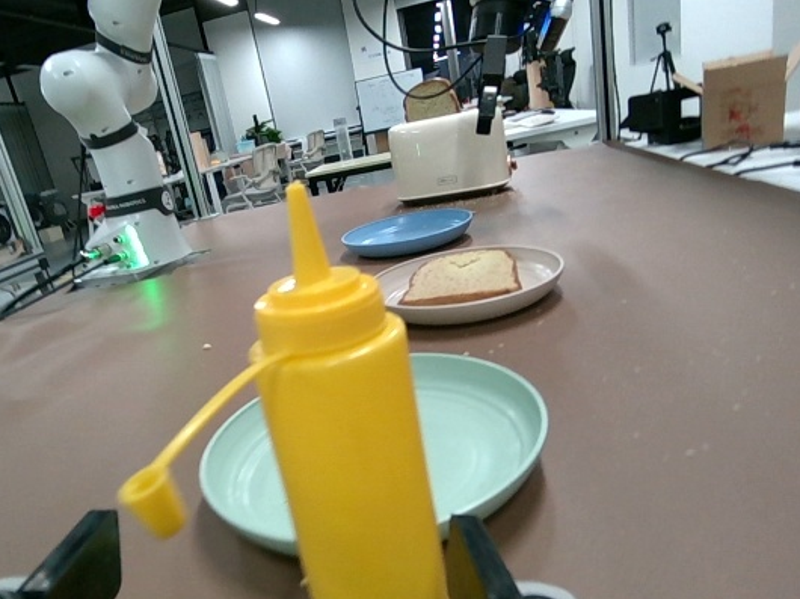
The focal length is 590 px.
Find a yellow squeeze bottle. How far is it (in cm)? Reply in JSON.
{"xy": [335, 391], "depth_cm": 15.5}
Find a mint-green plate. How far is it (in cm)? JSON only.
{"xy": [480, 411], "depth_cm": 36.3}
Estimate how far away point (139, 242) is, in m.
1.08
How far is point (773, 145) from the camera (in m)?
1.03
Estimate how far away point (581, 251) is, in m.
0.67
